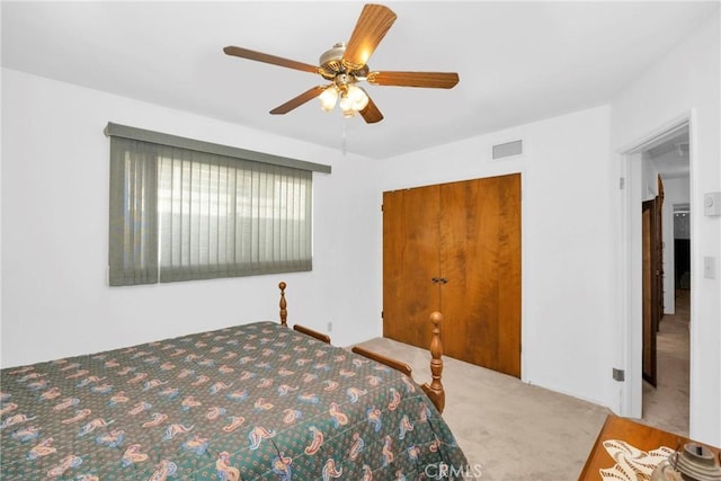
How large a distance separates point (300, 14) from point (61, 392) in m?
2.09

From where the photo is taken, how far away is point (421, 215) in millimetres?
3984

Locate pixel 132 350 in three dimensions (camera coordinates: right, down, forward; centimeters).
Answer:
(-140, 68, 201)

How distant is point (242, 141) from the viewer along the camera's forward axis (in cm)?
320

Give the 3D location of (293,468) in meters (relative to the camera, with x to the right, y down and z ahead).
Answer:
(-0.23, 0.80, 1.15)

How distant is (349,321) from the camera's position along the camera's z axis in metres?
4.11

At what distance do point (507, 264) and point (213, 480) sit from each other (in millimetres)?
2999

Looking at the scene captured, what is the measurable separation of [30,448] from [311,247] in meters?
2.75

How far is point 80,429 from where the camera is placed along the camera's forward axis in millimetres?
1206

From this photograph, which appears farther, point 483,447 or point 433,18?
point 483,447

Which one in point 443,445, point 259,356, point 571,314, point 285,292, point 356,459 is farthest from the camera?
point 285,292

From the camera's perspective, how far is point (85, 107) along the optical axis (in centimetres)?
239

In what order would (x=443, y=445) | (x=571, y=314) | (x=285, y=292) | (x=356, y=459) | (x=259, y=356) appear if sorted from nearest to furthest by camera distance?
1. (x=356, y=459)
2. (x=443, y=445)
3. (x=259, y=356)
4. (x=571, y=314)
5. (x=285, y=292)

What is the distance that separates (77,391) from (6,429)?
0.30 m

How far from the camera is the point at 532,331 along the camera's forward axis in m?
3.11

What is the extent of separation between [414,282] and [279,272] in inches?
65.5

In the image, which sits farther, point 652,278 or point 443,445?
point 652,278

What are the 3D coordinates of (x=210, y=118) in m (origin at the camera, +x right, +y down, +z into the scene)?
(-1.37, -1.11, 2.99)

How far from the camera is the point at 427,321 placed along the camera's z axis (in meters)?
3.95

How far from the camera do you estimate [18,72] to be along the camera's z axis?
7.07 ft

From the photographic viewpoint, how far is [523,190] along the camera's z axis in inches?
124

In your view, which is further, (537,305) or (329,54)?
(537,305)

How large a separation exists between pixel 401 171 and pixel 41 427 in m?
3.81
